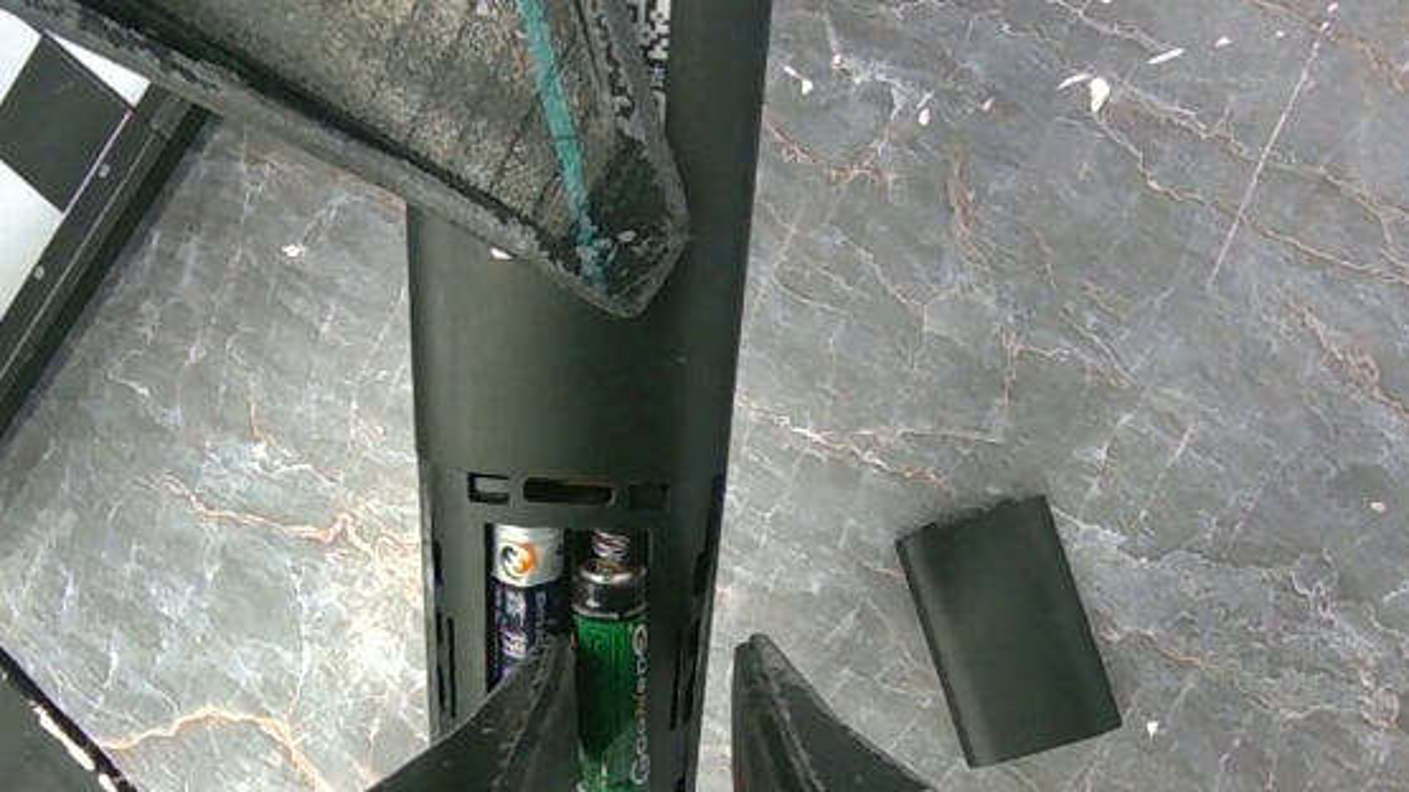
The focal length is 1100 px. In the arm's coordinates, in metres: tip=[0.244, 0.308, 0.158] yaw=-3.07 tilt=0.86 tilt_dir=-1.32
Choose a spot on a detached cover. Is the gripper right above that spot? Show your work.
Detached cover: pixel (1009, 640)
Going straight down, the gripper lands at: (653, 655)
Error right in the image ~ 0.061 m
Error up in the image ~ -0.016 m
Image right, in the arm's axes = (cos(yaw), sin(yaw)) = (cos(-3.07), sin(-3.07)) = (-0.997, -0.072)
Image up, in the arm's axes = (-sin(yaw), cos(yaw)) = (0.072, -0.997)
Move = error right * image right + error up * image up = 0.061 * (-0.997, -0.072) + (-0.016) * (0.072, -0.997) = (-0.062, 0.012) m
Target = tip + move = (0.244, 0.308) + (-0.062, 0.012) = (0.182, 0.320) m
Distance to move = sqrt((-0.062)**2 + 0.012**2) = 0.063 m
Lined up (within 0.02 m)? 0.063 >= 0.02, so no
